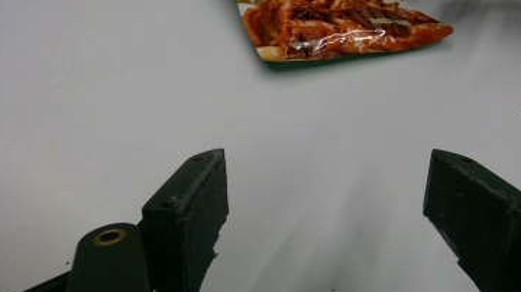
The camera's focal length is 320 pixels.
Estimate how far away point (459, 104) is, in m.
0.216
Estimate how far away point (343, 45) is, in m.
0.233
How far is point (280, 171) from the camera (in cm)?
16.8
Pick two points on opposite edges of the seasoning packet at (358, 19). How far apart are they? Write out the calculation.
True size: about 16.5 cm
Endpoints: (243, 19), (434, 19)
Apparent size = 434 - 243 = 191 px
